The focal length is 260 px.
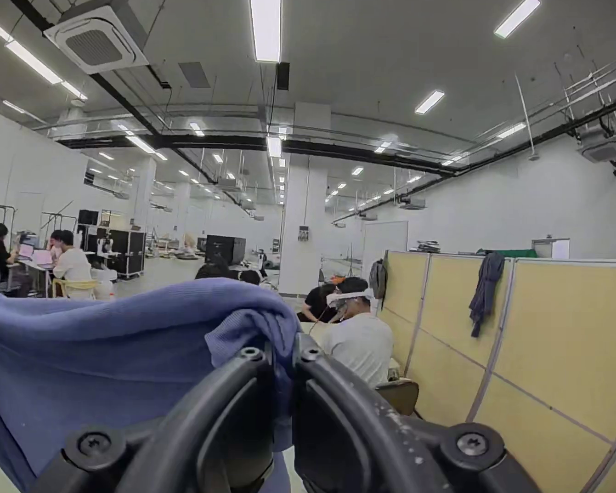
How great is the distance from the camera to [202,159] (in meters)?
7.228

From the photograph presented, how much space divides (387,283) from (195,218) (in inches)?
262.32

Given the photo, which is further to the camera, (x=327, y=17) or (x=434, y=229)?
(x=434, y=229)

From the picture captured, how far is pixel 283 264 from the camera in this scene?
6.469m

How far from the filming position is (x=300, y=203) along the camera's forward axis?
256.12 inches

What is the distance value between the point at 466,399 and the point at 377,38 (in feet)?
17.777

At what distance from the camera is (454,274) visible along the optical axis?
1809 millimetres

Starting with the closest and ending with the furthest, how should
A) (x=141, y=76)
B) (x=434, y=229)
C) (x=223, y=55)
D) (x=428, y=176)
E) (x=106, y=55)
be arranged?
(x=106, y=55), (x=223, y=55), (x=141, y=76), (x=428, y=176), (x=434, y=229)

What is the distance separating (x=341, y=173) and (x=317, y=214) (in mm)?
1973

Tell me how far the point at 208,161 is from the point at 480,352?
8.160 metres

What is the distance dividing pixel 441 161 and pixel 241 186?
20.190ft

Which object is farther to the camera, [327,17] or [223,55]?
[223,55]

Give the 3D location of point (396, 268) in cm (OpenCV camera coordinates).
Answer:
(99.5, 25.6, 282.8)

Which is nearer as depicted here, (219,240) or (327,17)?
(327,17)

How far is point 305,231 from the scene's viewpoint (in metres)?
6.402

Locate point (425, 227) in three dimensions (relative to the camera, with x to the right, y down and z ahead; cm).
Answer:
(436.6, -65.3, 910.1)

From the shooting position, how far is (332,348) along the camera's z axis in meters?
1.341

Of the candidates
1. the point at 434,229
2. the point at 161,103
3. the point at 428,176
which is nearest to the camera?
the point at 161,103

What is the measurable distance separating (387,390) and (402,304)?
1.633 metres

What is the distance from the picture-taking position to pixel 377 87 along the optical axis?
538.0cm

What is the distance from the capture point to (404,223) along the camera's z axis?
3162mm

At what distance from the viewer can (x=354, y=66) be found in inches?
185.54

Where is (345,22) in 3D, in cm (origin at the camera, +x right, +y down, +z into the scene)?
(75.8, -388.6, 341.7)
